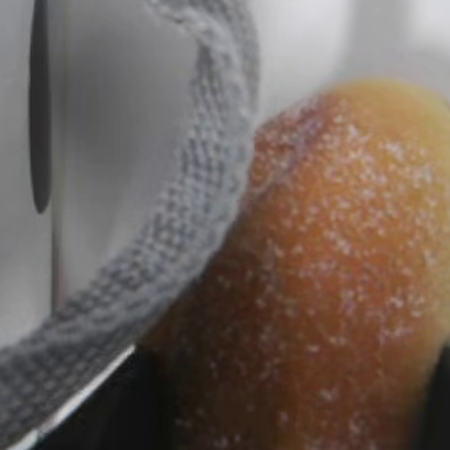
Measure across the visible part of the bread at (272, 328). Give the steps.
Actual span ≈ 4.2 cm
Opposite edges: (185, 299), (427, 380)
Apparent span = √((427 - 185)² + (380 - 299)²) = 255 px
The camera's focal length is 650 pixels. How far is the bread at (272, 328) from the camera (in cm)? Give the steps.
Depth = focal length × actual span / apparent span = 650 × 4.2 / 255 = 10.7 cm
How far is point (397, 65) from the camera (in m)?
0.142
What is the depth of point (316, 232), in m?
0.102
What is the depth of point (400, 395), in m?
0.105
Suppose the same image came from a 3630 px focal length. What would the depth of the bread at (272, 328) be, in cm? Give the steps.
Depth = focal length × actual span / apparent span = 3630 × 4.2 / 255 = 59.8 cm
